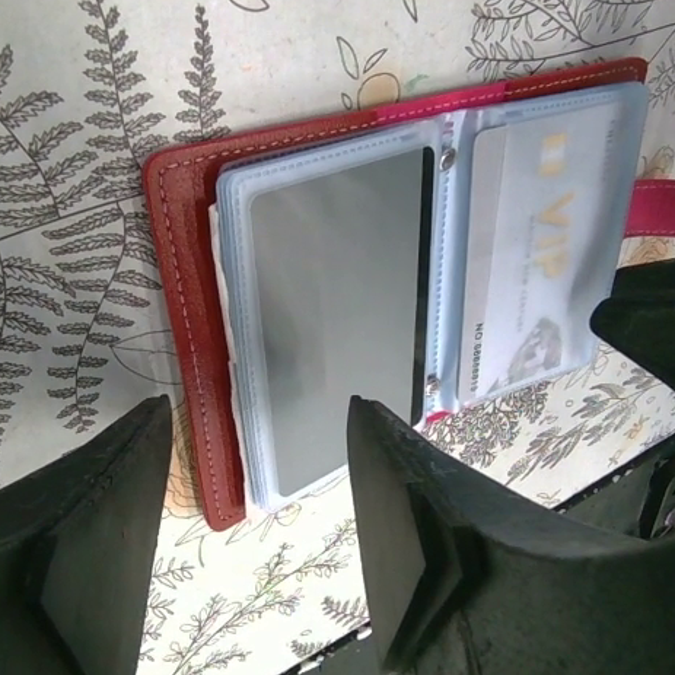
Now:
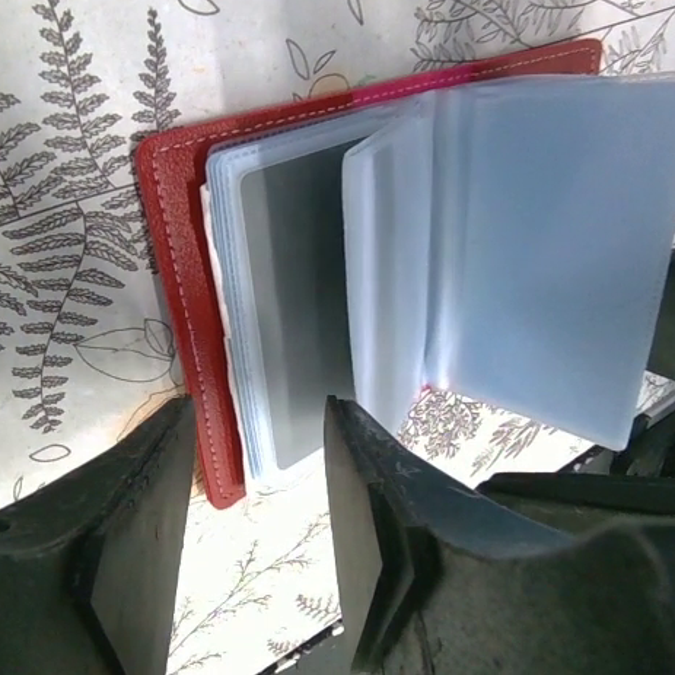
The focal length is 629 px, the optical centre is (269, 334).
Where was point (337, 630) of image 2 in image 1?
[363, 634]
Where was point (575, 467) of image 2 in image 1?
[613, 478]
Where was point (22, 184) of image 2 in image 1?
[63, 183]
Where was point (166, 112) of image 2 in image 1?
[211, 112]
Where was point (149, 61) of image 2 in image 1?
[195, 59]
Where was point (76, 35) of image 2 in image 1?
[122, 32]
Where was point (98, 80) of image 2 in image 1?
[142, 79]
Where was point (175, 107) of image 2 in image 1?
[220, 106]
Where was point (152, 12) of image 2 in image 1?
[199, 8]
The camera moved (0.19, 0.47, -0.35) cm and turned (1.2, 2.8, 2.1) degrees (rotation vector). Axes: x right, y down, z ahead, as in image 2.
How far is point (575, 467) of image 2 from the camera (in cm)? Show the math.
Match in image 1: (613, 478)
Lens distortion: small
With the camera's turn undone = (613, 478) rotated by (-1.2, -2.8, -2.1) degrees = (581, 476)
Parallax in y = 476 − 467 = 9 px, too small to triangulate
Depth by eye ≈ 32.2 cm
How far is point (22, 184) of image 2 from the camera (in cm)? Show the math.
Match in image 1: (63, 183)
Lens distortion: small
With the camera's turn undone = (63, 183) rotated by (-1.2, -2.8, -2.1) degrees = (24, 203)
Parallax in y = 203 − 184 = 19 px
Pixels from centre = 203 − 334 = -131 px
Depth = (focal length × move down − pixels from centre × move ahead) / parallax = (629 × 0.47 − (-131) × (-0.35)) / 19 = (295.63 − 45.85) / 19 = 249.78 / 19 = 13.1 cm
